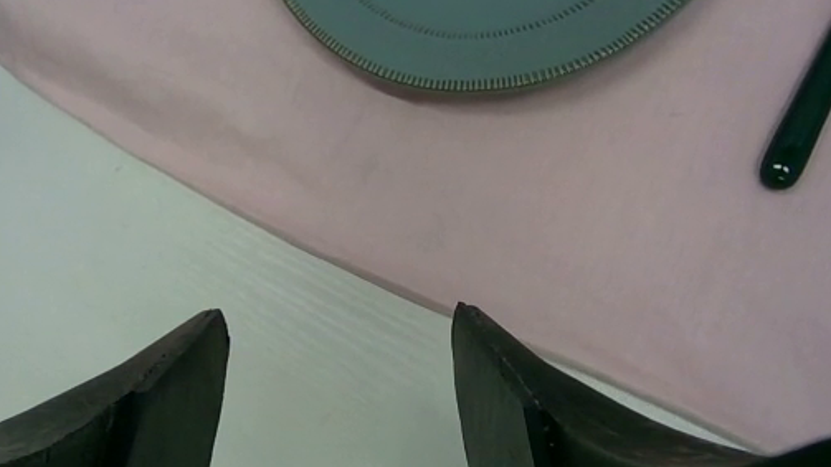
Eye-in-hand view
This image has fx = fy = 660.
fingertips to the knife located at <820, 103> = 21.5 centimetres.
